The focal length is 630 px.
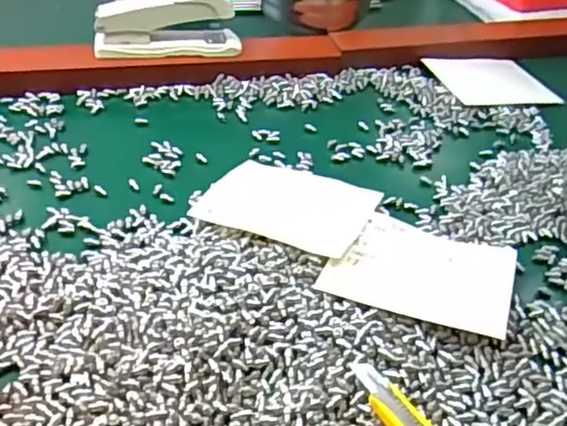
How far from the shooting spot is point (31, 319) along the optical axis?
34.9 centimetres

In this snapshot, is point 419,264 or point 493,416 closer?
point 493,416

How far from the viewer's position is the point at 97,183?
1.471 feet

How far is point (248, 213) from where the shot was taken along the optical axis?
1.401 feet

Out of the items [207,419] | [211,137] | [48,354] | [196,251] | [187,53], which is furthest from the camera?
[187,53]

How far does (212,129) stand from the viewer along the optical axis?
51.6 cm

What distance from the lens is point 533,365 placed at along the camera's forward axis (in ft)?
1.15

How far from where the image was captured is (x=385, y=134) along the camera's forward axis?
52.2 centimetres

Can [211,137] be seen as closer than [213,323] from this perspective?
No

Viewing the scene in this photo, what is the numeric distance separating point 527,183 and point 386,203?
0.379ft

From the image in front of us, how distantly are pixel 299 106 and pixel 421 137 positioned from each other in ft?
0.36

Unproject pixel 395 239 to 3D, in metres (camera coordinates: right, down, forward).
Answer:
(0.075, 0.018, 0.416)

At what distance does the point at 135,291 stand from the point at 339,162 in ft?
0.67

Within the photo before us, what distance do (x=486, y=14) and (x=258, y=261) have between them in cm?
47.7

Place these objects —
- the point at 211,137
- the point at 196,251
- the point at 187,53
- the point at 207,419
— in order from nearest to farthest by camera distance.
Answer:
the point at 207,419 → the point at 196,251 → the point at 211,137 → the point at 187,53

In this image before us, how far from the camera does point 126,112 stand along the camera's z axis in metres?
0.53

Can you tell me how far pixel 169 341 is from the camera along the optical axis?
324 mm

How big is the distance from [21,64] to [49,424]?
40.2 cm

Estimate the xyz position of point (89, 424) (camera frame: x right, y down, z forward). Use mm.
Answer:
(-94, 102, 300)

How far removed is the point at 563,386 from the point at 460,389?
0.06m

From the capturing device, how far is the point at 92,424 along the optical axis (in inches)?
11.79

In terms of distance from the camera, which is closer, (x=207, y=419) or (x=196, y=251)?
(x=207, y=419)

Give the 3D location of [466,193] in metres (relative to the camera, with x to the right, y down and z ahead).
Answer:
(0.136, -0.014, 0.467)
